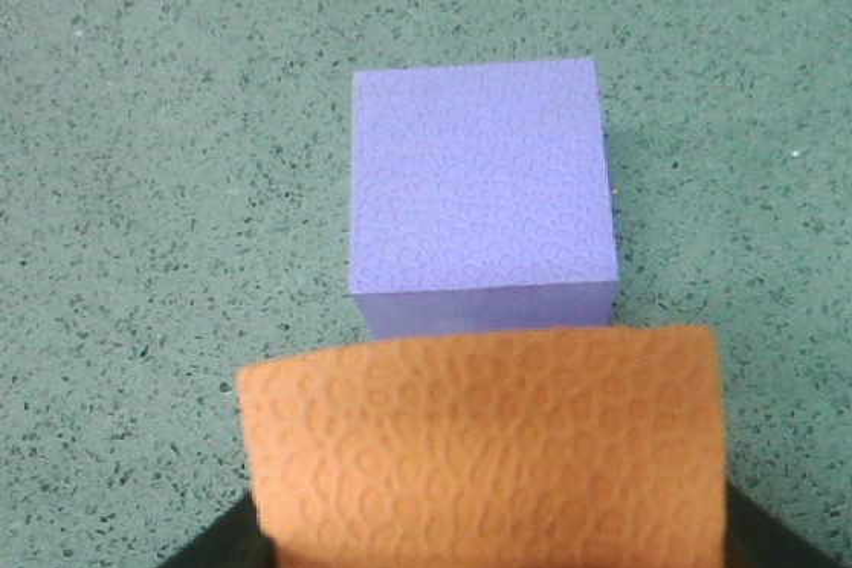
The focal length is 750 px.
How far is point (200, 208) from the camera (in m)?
0.24
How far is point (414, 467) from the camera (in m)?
0.09
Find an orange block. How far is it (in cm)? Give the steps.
Position in the image: (493, 507)
Opposite edges: (263, 529), (724, 529)
Apparent size = 724 - 263 = 461 px
Physical size ~ 5.5 cm
Distance = focal length * physical size / apparent size = 750 * 5.5 / 461 = 8.9 cm
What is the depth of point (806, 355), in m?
0.22
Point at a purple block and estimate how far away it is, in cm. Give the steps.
Position in the image: (483, 228)
Opposite edges: (352, 205), (609, 190)
Apparent size = sqrt((609 - 352)**2 + (205 - 190)**2) = 257 px
Physical size ~ 6.0 cm
Distance = focal length * physical size / apparent size = 750 * 6.0 / 257 = 17.5 cm
